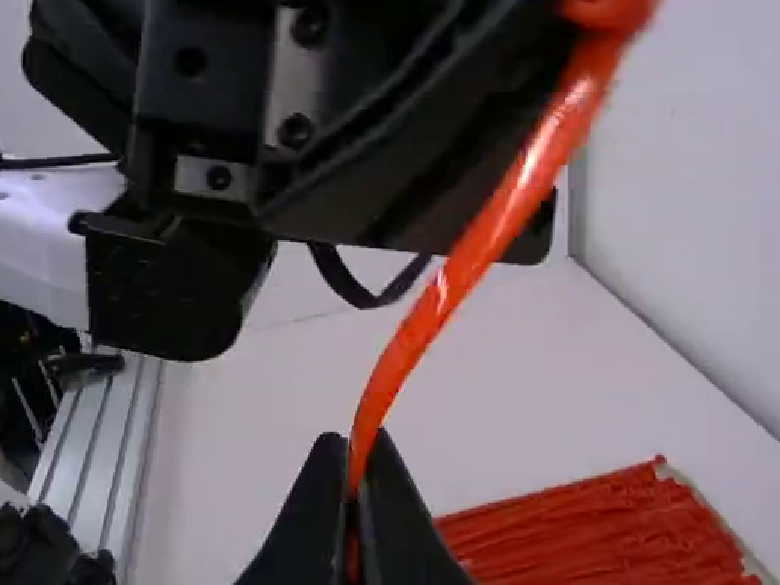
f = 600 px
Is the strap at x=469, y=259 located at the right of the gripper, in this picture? Yes
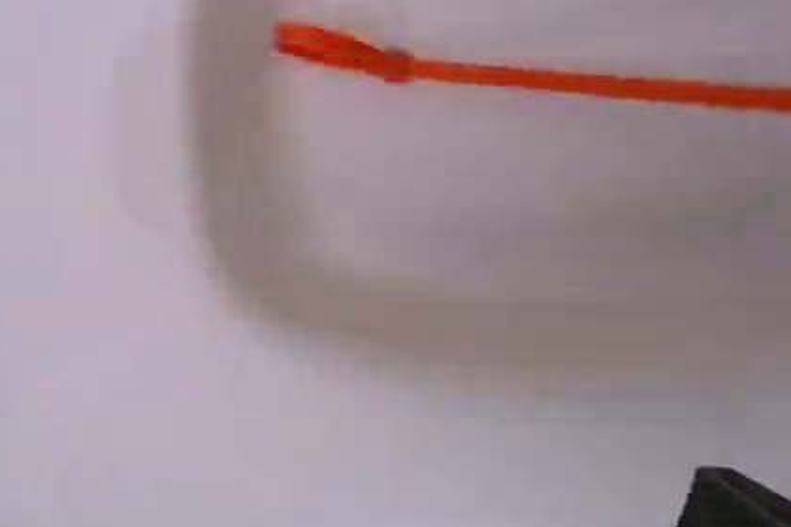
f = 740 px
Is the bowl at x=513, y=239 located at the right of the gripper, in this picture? Yes
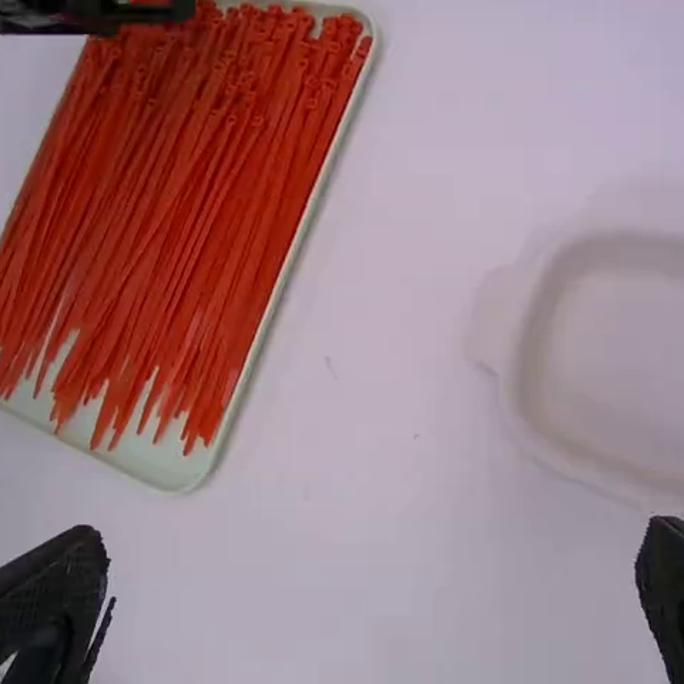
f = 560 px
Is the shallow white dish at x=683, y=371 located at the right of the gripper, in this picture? Yes
